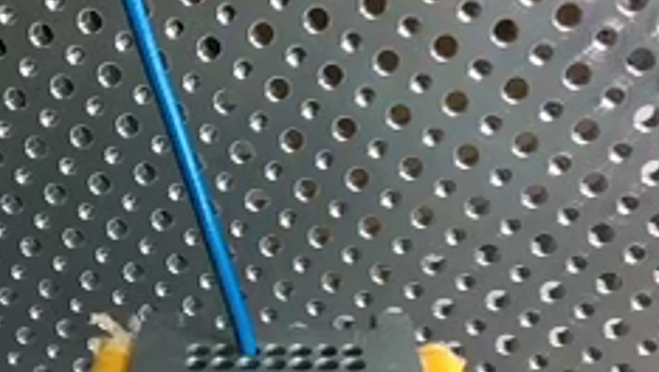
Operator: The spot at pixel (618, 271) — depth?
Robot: approximately 32.1cm
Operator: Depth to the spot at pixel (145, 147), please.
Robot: approximately 32.3cm
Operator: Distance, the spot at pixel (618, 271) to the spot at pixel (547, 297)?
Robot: approximately 2.7cm
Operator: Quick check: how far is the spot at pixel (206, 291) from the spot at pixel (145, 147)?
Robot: approximately 6.5cm
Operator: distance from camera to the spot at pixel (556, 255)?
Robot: approximately 32.1cm
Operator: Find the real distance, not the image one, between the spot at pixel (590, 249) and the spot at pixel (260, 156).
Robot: approximately 12.6cm
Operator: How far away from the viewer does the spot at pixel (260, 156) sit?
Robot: approximately 31.9cm
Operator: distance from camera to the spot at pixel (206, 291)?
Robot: approximately 34.3cm
